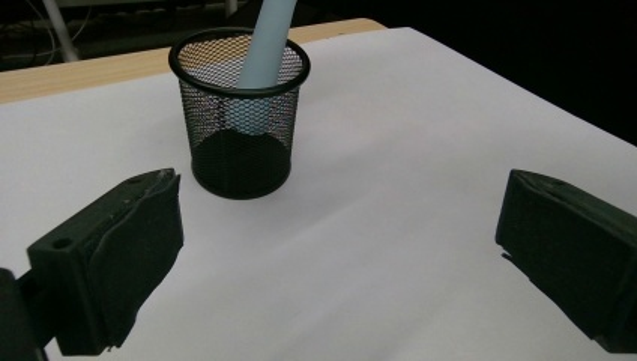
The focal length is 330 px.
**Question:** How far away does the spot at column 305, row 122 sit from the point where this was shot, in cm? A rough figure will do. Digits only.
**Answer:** 34

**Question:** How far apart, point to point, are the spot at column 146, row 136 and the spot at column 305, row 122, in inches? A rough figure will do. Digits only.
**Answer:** 6

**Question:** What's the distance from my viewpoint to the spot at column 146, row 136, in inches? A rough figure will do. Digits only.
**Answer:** 11

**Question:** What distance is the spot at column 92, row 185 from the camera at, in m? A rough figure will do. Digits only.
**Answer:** 0.24

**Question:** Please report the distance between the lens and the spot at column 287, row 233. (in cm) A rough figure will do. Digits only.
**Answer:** 24

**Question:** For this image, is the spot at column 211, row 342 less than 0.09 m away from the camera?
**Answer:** No.

